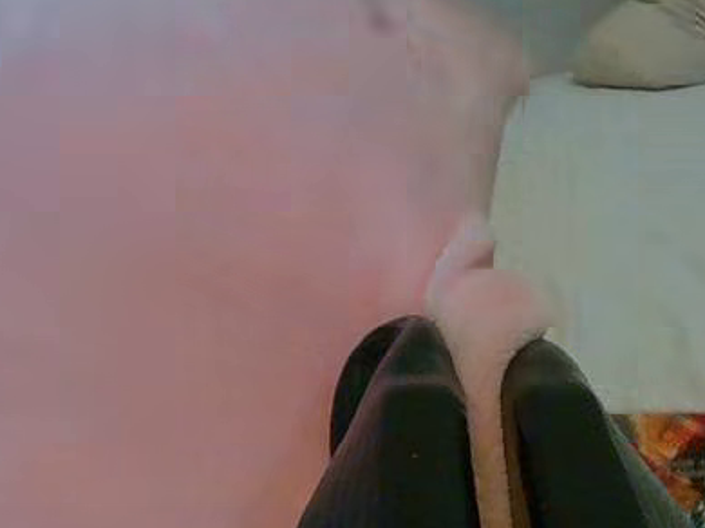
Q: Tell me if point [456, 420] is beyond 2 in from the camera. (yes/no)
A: Yes
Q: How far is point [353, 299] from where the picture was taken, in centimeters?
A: 11.7 cm
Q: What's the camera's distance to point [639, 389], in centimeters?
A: 45.9 cm
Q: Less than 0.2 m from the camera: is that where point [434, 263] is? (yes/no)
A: Yes
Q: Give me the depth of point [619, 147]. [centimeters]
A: 87.5 cm
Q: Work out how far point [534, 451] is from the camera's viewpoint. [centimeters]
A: 6.6 cm
